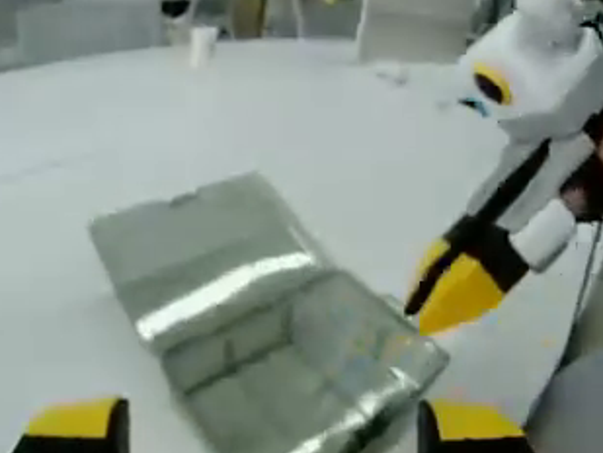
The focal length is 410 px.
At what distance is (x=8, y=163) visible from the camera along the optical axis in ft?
1.548

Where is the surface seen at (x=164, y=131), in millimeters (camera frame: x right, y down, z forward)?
(-209, -147, 607)

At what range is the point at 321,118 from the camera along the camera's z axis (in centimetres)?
74.1

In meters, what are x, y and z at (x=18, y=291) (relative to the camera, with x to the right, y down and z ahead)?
(-0.250, 0.059, 0.304)

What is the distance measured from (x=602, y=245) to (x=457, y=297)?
0.545 metres

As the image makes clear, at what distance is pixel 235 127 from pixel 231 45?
69.3cm

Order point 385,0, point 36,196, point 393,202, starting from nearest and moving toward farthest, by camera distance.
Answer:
point 36,196, point 393,202, point 385,0

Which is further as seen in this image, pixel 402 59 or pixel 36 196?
pixel 402 59

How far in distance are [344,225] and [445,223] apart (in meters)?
0.141

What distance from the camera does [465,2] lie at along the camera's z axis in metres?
1.442

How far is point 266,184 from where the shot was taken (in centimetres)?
37.8

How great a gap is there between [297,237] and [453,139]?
0.548 metres

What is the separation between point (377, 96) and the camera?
3.037ft

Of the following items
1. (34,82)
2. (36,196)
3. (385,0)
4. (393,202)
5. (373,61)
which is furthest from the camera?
(373,61)

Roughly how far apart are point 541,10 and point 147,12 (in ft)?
3.983

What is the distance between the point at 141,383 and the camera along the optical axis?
0.265 metres

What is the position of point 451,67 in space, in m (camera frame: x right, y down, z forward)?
(0.616, -0.636, 1.516)

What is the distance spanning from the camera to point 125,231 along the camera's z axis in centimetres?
30.1

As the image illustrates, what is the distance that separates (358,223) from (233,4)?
2.781m

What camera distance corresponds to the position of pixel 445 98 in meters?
1.049

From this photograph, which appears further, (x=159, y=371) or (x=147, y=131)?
(x=147, y=131)

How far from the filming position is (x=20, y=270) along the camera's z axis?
0.324 meters

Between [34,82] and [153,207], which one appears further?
[34,82]
